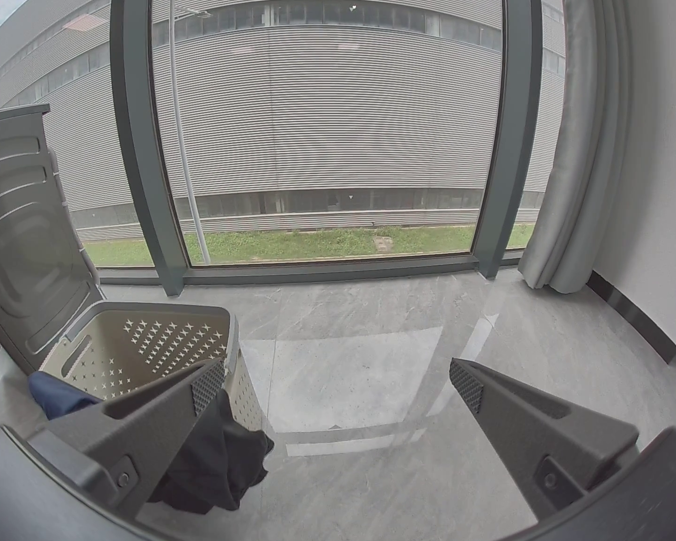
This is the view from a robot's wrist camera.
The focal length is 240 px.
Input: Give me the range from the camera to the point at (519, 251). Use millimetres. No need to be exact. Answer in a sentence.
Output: The distance from the camera to the point at (519, 251) is 1199 millimeters.
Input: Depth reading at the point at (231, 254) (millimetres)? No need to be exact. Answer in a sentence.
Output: In camera coordinates, the point at (231, 254) has a depth of 1058 millimeters.
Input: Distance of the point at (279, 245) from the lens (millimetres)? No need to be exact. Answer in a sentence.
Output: The camera is separated from the point at (279, 245) by 1060 millimeters.
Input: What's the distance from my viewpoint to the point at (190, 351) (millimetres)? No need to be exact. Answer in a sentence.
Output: The range from the camera to the point at (190, 351) is 500 millimeters.
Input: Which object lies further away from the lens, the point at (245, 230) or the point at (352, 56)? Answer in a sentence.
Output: Comparing the point at (352, 56) and the point at (245, 230), the more distant object is the point at (245, 230).
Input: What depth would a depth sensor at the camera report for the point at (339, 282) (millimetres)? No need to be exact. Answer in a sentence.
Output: The camera is separated from the point at (339, 282) by 1084 millimeters.
